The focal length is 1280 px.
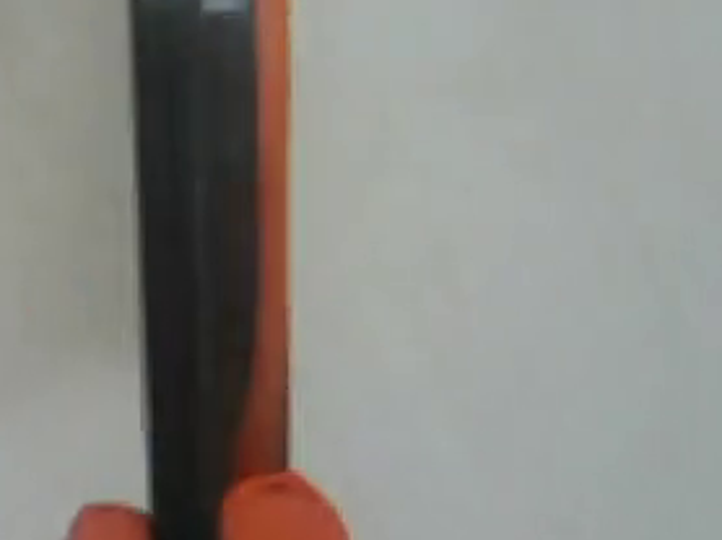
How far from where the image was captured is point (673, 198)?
433 millimetres

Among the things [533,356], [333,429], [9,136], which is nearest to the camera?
[9,136]

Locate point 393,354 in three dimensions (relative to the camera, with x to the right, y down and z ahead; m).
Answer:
(0.009, 0.024, 0.371)

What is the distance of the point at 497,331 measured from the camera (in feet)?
1.291

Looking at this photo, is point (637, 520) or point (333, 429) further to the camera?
point (637, 520)

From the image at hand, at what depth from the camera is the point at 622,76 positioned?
0.415m

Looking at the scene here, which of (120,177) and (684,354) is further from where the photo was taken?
(684,354)

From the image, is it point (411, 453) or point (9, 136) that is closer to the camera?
point (9, 136)

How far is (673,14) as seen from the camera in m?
0.427

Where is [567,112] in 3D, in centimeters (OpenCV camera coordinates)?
(6.2, -4.8, 40.3)

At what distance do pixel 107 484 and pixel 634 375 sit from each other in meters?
0.187

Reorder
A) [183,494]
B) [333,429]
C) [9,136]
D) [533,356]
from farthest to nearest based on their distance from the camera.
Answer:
[533,356]
[333,429]
[9,136]
[183,494]

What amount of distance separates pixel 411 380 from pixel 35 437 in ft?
0.382

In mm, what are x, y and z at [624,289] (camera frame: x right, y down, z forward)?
(82, 6, 423)

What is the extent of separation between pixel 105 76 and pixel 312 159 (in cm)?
6.5

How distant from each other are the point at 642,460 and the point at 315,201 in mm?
154

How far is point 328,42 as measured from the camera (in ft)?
1.150

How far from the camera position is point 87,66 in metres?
0.308

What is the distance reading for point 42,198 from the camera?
0.303 m

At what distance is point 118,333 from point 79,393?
0.018 meters

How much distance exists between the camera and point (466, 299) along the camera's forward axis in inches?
15.16

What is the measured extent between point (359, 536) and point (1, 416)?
117mm

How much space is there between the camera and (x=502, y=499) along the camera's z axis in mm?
400
